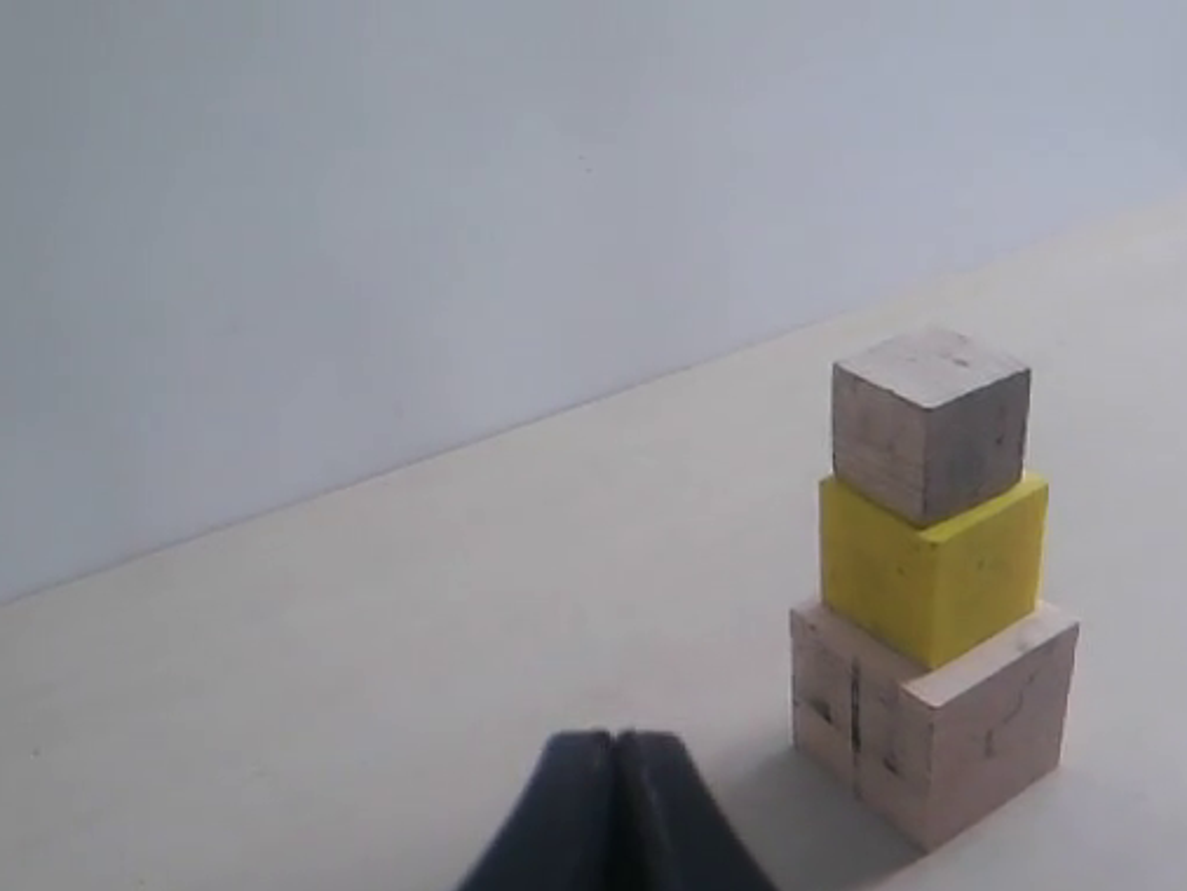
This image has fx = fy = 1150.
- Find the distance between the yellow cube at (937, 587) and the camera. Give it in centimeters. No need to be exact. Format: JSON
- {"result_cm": 42}
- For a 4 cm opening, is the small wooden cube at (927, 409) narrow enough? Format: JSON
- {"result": false}
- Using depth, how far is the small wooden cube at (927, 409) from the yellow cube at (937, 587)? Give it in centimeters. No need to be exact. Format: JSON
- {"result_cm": 7}
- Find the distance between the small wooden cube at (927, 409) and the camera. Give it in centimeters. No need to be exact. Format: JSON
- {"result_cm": 39}
